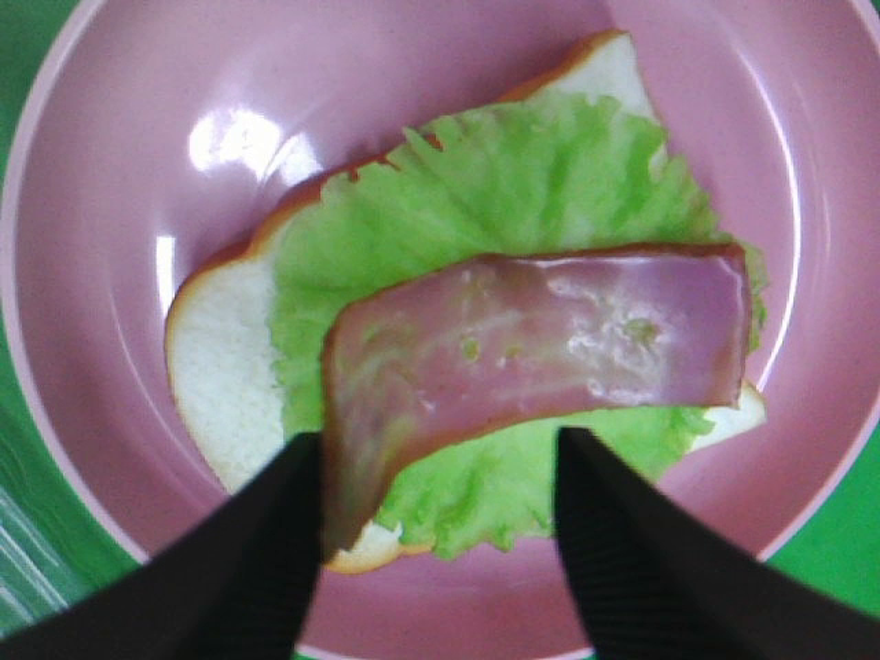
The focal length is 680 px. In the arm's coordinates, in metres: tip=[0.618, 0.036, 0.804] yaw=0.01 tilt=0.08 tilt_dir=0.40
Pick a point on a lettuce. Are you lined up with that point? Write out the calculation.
Lettuce: at (547, 172)
Where the gripper would land: (429, 427)
Gap right in the image ≈ 0.027 m
Gap up in the image ≈ 0.048 m
Image right, in the arm's axes = (cos(yaw), sin(yaw)) = (cos(0.01), sin(0.01)) = (1.000, 0.010)
Image up, in the arm's axes = (-sin(yaw), cos(yaw)) = (-0.010, 1.000)
Move = gap right · image right + gap up · image up = 0.027 · (1.000, 0.010) + 0.048 · (-0.010, 1.000) = (0.027, 0.048) m
Goal = tip + move = (0.618, 0.036) + (0.027, 0.048) = (0.645, 0.084) m
Length of the move = √(0.027² + 0.048²) = 0.055 m
Lined up (within 0.02 m)? 0.055 ≥ 0.02, so no
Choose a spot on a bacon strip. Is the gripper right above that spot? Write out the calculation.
Bacon strip: at (477, 347)
Where the gripper would land: (429, 427)
Gap right in the image ≈ 0.011 m
Gap up in the image ≈ 0.013 m
Image right, in the arm's axes = (cos(yaw), sin(yaw)) = (cos(0.01), sin(0.01)) = (1.000, 0.010)
Image up, in the arm's axes = (-sin(yaw), cos(yaw)) = (-0.010, 1.000)
Move = gap right · image right + gap up · image up = 0.011 · (1.000, 0.010) + 0.013 · (-0.010, 1.000) = (0.011, 0.013) m
Goal = tip + move = (0.618, 0.036) + (0.011, 0.013) = (0.629, 0.049) m
Length of the move = √(0.011² + 0.013²) = 0.017 m
Lined up (within 0.02 m)? 0.017 < 0.02, so yes
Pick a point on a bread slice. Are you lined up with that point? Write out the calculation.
Bread slice: at (222, 356)
Where the gripper would land: (429, 427)
Gap right in the image ≈ -0.046 m
Gap up in the image ≈ 0.003 m
Image right, in the arm's axes = (cos(yaw), sin(yaw)) = (cos(0.01), sin(0.01)) = (1.000, 0.010)
Image up, in the arm's axes = (-sin(yaw), cos(yaw)) = (-0.010, 1.000)
Move = gap right · image right + gap up · image up = -0.046 · (1.000, 0.010) + 0.003 · (-0.010, 1.000) = (-0.046, 0.003) m
Goal = tip + move = (0.618, 0.036) + (-0.046, 0.003) = (0.572, 0.039) m
Length of the move = √((-0.046)² + 0.003²) = 0.046 m
Lined up (within 0.02 m)? 0.046 ≥ 0.02, so no
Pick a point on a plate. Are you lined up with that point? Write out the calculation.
Plate: at (175, 116)
Where the gripper would land: (429, 427)
Gap right in the image ≈ -0.055 m
Gap up in the image ≈ 0.057 m
Image right, in the arm's axes = (cos(yaw), sin(yaw)) = (cos(0.01), sin(0.01)) = (1.000, 0.010)
Image up, in the arm's axes = (-sin(yaw), cos(yaw)) = (-0.010, 1.000)
Move = gap right · image right + gap up · image up = -0.055 · (1.000, 0.010) + 0.057 · (-0.010, 1.000) = (-0.056, 0.056) m
Goal = tip + move = (0.618, 0.036) + (-0.056, 0.056) = (0.562, 0.092) m
Length of the move = √((-0.056)² + 0.056²) = 0.079 m
Lined up (within 0.02 m)? 0.079 ≥ 0.02, so no
